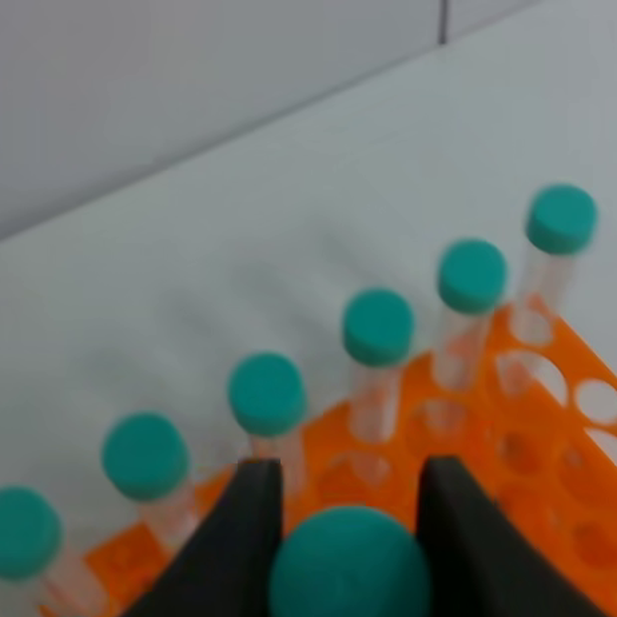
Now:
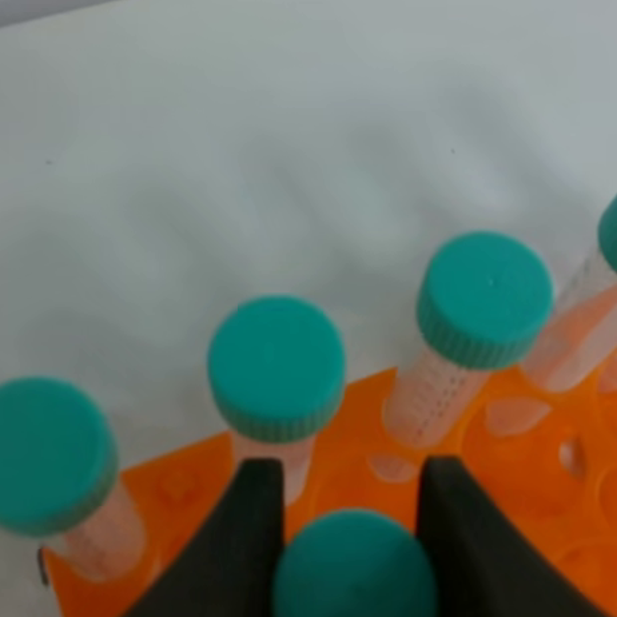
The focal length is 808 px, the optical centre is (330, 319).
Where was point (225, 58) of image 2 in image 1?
[146, 253]
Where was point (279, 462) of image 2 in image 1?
on the gripper
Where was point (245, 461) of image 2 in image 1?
on the gripper
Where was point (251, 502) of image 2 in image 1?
on the gripper
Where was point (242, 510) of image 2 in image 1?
on the gripper
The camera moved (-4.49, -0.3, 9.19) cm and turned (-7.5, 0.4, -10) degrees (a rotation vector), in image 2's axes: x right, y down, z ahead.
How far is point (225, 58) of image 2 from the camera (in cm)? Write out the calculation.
Same point in image 1: (146, 253)
Lens distortion: small
With the camera's turn undone = (146, 253) rotated by (7.5, -0.4, 10) degrees = (160, 113)
Shift in x = 160 - 225 = -65 px
Pixels from centre = 160 - 330 = -170 px
Depth = (focal length * move right - pixels from centre * move ahead) / shift = (808 * (-4.49) - (-170) * 9.19) / (-65) = (-3627.92 - (-1562.3)) / (-65) = -2065.62 / (-65) = 31.8 cm
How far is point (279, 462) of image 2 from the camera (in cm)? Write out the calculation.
Same point in image 1: it moves with the camera, so can't triangulate
Depth ~ 11.9 cm
